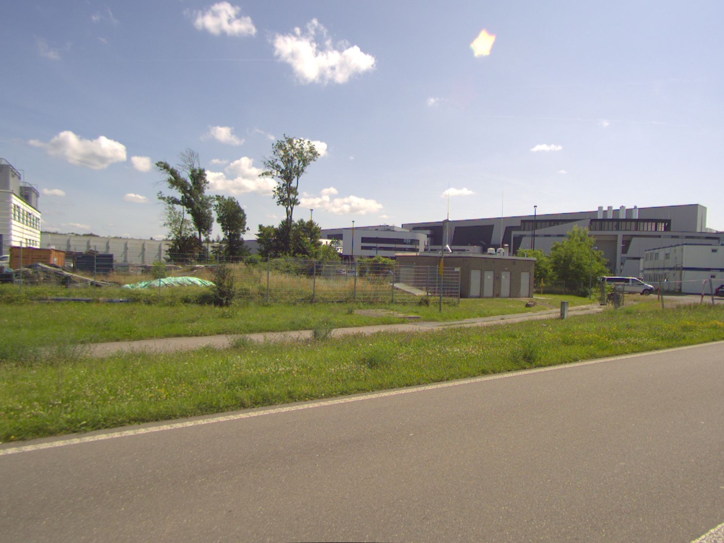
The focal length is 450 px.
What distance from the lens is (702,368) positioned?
25.5 feet

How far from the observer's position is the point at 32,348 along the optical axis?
8809 mm

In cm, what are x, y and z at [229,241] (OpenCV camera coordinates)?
(-2263, -483, 7481)

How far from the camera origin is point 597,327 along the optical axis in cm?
1129

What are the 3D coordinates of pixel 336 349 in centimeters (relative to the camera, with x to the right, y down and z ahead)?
(-45, 128, 758)

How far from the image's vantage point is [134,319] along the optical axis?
14928 millimetres

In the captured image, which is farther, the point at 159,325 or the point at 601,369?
the point at 159,325

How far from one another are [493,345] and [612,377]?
2144mm

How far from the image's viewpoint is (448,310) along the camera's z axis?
23.9 metres

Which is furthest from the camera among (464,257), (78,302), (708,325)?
(464,257)

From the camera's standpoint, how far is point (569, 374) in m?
6.98

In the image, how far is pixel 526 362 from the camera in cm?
772

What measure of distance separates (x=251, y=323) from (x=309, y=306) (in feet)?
17.6

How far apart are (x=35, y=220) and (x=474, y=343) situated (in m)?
85.6

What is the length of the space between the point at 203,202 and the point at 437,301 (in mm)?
54480

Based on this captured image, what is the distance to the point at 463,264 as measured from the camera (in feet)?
117

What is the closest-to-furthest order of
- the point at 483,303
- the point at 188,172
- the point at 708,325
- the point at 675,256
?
1. the point at 708,325
2. the point at 483,303
3. the point at 675,256
4. the point at 188,172

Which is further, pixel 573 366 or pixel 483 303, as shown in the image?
pixel 483 303

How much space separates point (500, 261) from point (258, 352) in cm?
3199

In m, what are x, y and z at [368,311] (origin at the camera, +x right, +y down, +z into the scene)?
(0.27, 1.79, 20.69)

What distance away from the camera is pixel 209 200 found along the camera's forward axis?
7172 cm

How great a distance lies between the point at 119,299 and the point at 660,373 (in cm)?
1858

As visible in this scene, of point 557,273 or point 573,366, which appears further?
point 557,273
